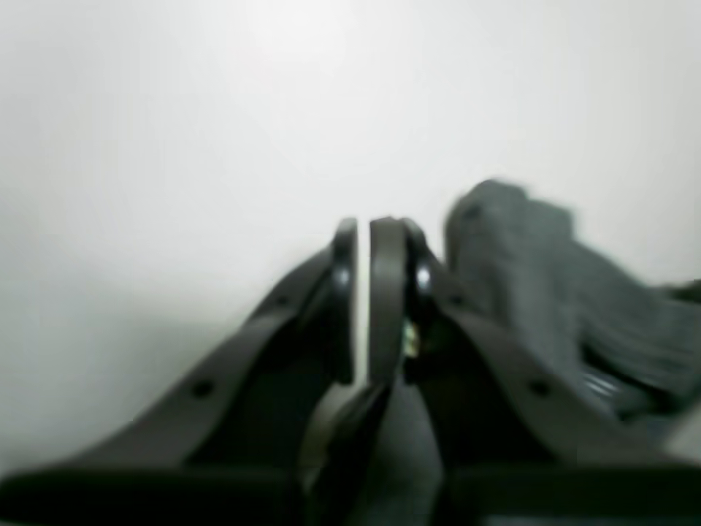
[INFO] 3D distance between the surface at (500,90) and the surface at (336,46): 0.07 m
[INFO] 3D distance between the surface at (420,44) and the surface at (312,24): 0.04 m
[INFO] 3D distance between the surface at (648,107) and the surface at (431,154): 0.11 m
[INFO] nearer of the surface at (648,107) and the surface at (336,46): the surface at (336,46)
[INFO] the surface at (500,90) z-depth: 0.16 m
